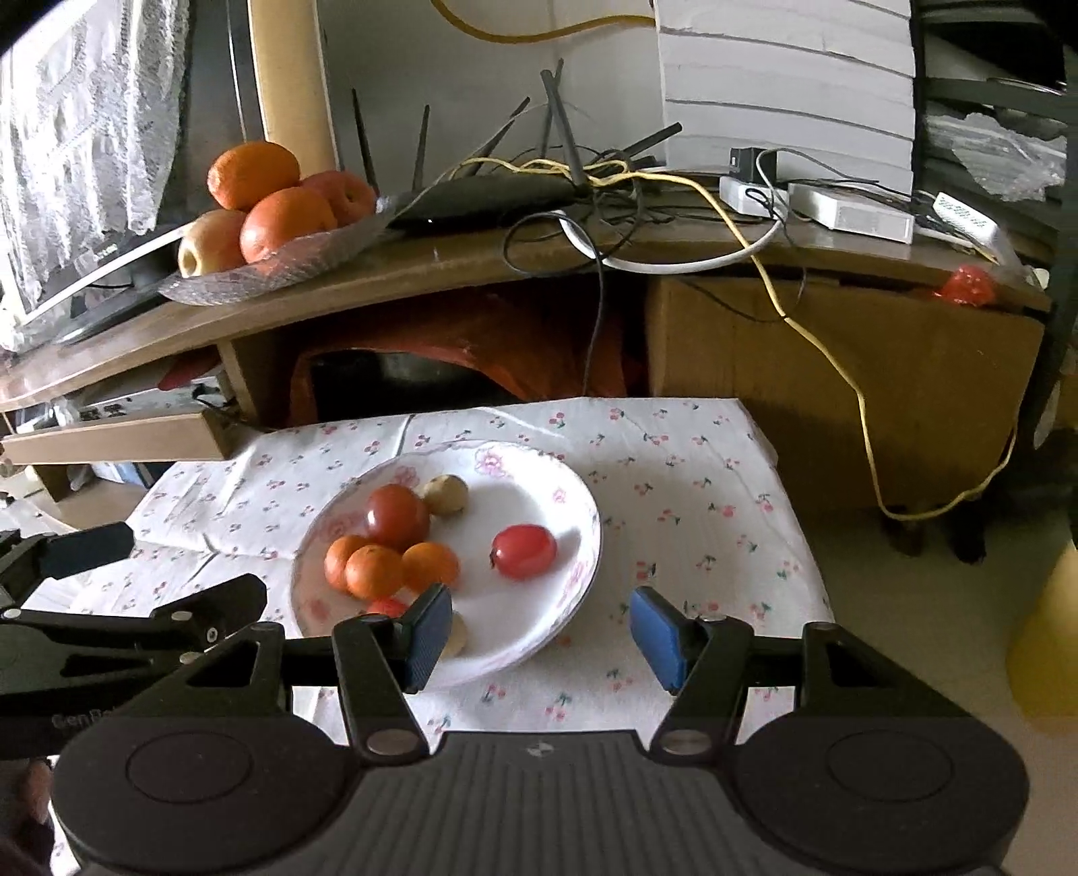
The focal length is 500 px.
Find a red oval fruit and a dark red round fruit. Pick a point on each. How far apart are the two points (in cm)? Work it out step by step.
Red oval fruit: pixel (524, 551), depth ~ 26.5 cm
Dark red round fruit: pixel (398, 516), depth ~ 28.6 cm
Offset across the image ~ 7.7 cm
Depth offset = 28.6 - 26.5 = 2.1 cm
Straight-line distance = sqrt(offset across the image**2 + depth offset**2) = sqrt(7.7**2 + 2.1**2) = 8.0 cm
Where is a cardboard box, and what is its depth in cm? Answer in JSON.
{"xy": [843, 337], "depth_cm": 36.3}
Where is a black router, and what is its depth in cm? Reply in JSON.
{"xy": [486, 193], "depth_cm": 46.4}
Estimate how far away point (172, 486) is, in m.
0.405
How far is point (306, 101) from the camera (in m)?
0.412
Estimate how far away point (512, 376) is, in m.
0.462
